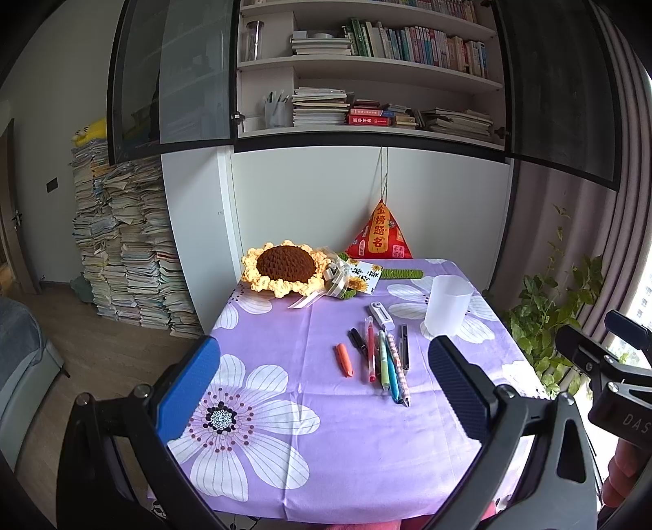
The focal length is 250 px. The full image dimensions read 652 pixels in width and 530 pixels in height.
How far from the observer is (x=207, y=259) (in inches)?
32.61

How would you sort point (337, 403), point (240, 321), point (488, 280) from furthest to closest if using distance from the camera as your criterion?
1. point (488, 280)
2. point (240, 321)
3. point (337, 403)

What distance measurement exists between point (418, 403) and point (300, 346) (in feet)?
0.689

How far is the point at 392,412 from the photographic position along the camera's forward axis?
282mm

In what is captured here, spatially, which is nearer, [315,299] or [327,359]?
[327,359]

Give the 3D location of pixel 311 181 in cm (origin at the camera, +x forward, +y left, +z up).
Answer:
(77.1, 4.9, 27.2)

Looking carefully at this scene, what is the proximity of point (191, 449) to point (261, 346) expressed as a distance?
0.213m

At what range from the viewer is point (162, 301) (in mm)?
1021

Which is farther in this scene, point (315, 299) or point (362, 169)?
point (362, 169)

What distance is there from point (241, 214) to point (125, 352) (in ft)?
3.322

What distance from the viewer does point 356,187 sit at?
0.780 m

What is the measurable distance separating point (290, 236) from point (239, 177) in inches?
10.59

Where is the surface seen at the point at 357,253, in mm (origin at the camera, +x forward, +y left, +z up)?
(749, -91, 39)

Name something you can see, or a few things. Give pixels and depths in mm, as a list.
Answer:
- red pyramid pouch [379,238]: 720 mm
- translucent white cup [446,305]: 377 mm
- crocheted sunflower [284,264]: 520 mm
- orange marker [344,359]: 363 mm
- white correction tape [382,316]: 446 mm
- purple flowered tablecloth [326,440]: 251 mm

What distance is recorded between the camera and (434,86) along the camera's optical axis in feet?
2.658

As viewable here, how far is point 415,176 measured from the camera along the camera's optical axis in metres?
0.762

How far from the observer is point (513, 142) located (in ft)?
2.183

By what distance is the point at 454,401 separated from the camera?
0.258ft
